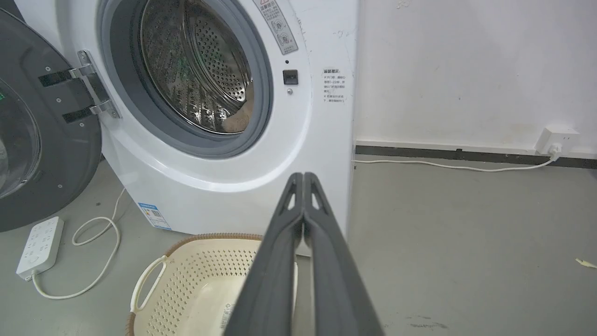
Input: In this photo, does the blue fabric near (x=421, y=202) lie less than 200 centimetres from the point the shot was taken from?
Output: blue fabric not found
Input: So how far away from us is the white power strip near (x=41, y=243) in this picture? A rough figure will do. Spell it out.
Output: seventy-three centimetres
